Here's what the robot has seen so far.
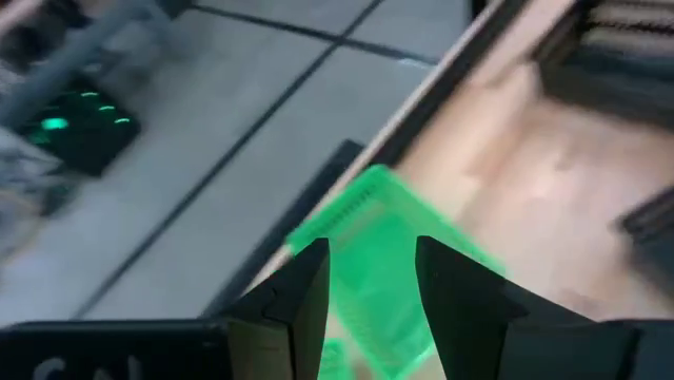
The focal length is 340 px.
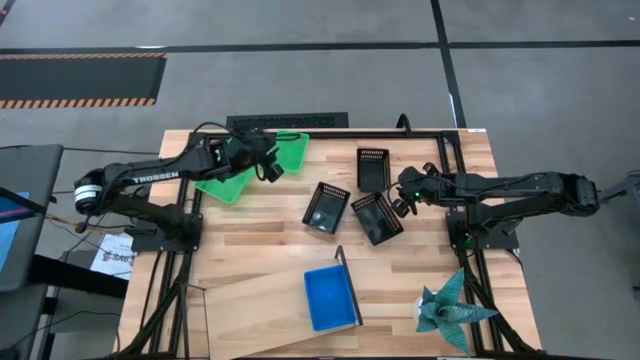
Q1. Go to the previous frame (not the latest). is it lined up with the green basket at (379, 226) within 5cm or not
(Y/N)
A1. N.

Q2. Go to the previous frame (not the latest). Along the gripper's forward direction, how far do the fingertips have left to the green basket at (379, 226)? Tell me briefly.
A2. 22.3cm in the pointing direction.

